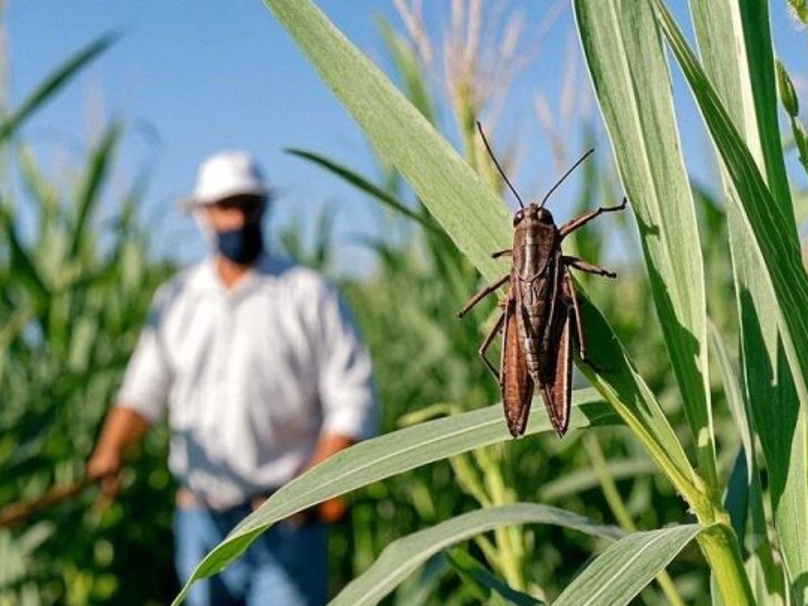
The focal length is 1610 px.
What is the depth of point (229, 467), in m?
4.415
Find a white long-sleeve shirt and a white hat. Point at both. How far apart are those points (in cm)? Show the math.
White long-sleeve shirt: at (249, 377), depth ≈ 441.0 cm
White hat: at (226, 178), depth ≈ 456.1 cm
Offset across the image ≈ 56.7 cm
Depth offset = 456.1 − 441.0 = 15.1 cm
Distance = √(offset across the image² + depth offset²) = √(56.7² + 15.1²) = 58.7 cm
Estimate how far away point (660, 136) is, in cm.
141.6
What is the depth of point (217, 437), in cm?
443.9
